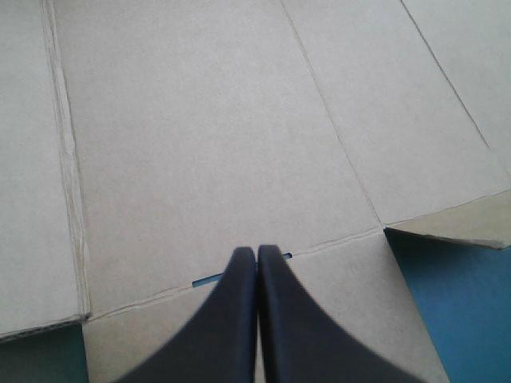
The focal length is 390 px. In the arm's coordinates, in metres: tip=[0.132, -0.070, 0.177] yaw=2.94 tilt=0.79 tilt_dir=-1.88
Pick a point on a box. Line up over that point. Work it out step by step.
Box: at (208, 144)
Where the gripper would land: (237, 309)
Offset right in the picture ≈ -0.018 m
Offset up in the picture ≈ 0.102 m
Picture right, in the arm's axes = (cos(yaw), sin(yaw)) = (cos(2.94), sin(2.94)) = (-0.980, 0.200)
Picture up, in the arm's axes = (-sin(yaw), cos(yaw)) = (-0.200, -0.980)
Move = offset right × picture right + offset up × picture up = -0.018 × (-0.980, 0.200) + 0.102 × (-0.200, -0.980) = (-0.003, -0.104) m
New position = tip + move = (0.132, -0.070) + (-0.003, -0.104) = (0.129, -0.174) m
Length of the move = √((-0.003)² + (-0.104)²) = 0.104 m
Lined up before moving (within 0.02 m)? 0.104 ≥ 0.02, so no
